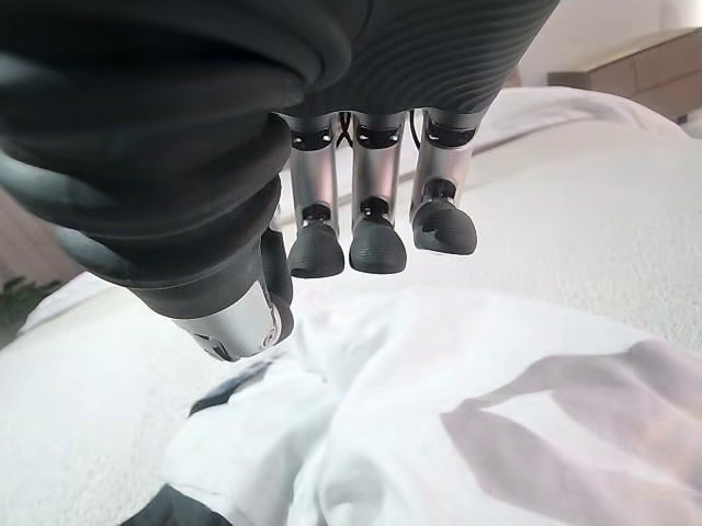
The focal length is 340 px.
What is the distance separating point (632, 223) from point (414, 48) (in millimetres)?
390

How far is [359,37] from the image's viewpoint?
2.73 inches

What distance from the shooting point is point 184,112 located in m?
0.05

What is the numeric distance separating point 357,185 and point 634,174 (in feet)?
1.52

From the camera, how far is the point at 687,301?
24.6cm

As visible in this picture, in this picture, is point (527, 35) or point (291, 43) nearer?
point (291, 43)

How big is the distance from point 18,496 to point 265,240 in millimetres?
472

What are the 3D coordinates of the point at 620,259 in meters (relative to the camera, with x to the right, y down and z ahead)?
(0.256, -0.019, 0.308)

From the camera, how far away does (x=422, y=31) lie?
0.07m

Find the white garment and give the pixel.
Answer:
(440,418)

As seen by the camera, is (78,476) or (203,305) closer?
(203,305)

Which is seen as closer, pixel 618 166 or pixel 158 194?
pixel 158 194

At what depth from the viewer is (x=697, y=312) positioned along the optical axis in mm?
236

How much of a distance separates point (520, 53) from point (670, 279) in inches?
11.48

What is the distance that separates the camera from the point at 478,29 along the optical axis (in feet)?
0.23

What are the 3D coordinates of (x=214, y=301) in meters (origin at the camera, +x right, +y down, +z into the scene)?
(-0.030, 0.005, 0.087)

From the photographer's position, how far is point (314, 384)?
322 millimetres

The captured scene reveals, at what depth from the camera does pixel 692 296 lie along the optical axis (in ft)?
0.81
